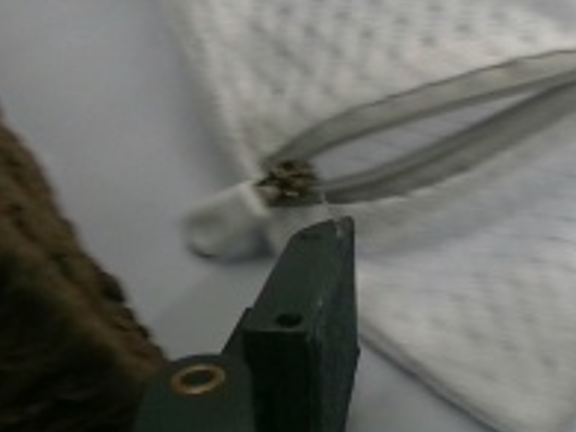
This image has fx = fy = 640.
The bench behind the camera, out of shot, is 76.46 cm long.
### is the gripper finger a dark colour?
yes, dark green-black

### Kindly provide the distance between the metal zipper slider seen at column 290, row 184 and the spot at column 163, row 244. Answer in centimeters.
3.0

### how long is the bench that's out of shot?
76.46 cm

### From where this photo was taken, how far away is the spot at column 131, row 143 (centimeters)?
14.3

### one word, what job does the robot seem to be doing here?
zipping

### Is the metal zipper slider seen at column 290, row 184 nearer to the point the photo was taken from than the spot at column 323, row 261? Return a boolean.
false

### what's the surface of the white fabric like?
dimpled, small repeating bumps

### Please determine how far apart the spot at column 231, row 217 and the spot at column 223, row 199 are. Answer in centimeters.
0.4

